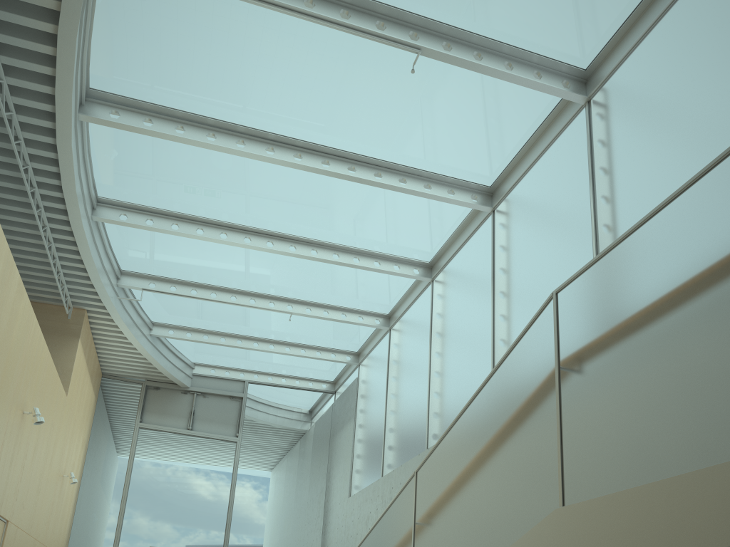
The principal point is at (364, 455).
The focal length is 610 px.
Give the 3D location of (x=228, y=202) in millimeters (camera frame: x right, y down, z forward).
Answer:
(-1666, -3079, 7393)

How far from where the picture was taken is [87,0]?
478 cm

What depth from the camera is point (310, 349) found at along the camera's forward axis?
11600mm

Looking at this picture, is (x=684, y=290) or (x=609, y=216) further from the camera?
(x=609, y=216)

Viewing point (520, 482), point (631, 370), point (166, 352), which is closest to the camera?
point (631, 370)

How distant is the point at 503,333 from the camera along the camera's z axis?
21.2 feet

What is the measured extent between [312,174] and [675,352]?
587cm

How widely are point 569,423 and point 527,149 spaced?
512 cm

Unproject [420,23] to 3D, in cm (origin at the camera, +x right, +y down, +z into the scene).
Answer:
(46, -360, 506)

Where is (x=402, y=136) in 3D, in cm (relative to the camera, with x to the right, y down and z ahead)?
(39, -332, 631)

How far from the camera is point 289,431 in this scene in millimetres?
12859

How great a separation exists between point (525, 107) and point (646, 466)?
5.21 meters

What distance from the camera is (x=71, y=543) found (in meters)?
11.0

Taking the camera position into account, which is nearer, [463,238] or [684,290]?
[684,290]

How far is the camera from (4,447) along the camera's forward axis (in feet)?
19.7

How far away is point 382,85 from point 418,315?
3.70 meters

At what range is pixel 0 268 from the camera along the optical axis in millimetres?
5078

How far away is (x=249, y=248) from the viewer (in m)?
7.96

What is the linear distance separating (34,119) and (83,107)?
516 mm

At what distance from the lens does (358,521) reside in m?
10.3

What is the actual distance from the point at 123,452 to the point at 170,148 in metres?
6.62

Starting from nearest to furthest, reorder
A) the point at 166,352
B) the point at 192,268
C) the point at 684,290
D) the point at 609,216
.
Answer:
the point at 684,290 → the point at 609,216 → the point at 192,268 → the point at 166,352

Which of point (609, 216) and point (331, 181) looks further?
point (331, 181)
